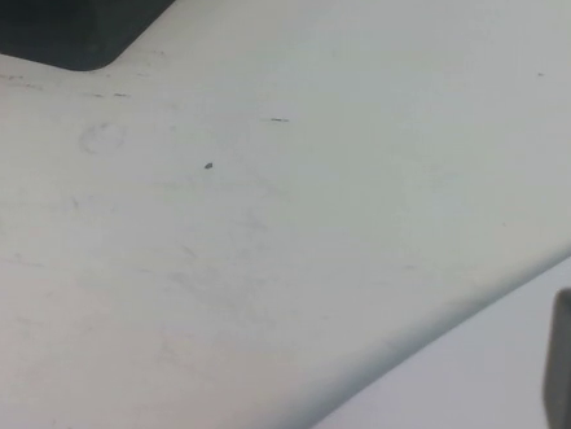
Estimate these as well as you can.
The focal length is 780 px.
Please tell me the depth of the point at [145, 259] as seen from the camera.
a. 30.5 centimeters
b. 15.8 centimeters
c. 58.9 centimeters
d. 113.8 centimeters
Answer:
a
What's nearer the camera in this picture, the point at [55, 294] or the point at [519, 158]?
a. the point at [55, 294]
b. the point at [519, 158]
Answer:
a
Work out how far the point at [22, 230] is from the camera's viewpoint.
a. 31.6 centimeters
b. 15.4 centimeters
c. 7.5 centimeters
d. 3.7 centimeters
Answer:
a
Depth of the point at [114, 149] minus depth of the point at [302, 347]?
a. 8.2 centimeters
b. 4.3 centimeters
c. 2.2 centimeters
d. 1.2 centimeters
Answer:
a
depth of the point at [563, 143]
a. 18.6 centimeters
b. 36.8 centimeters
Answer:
b
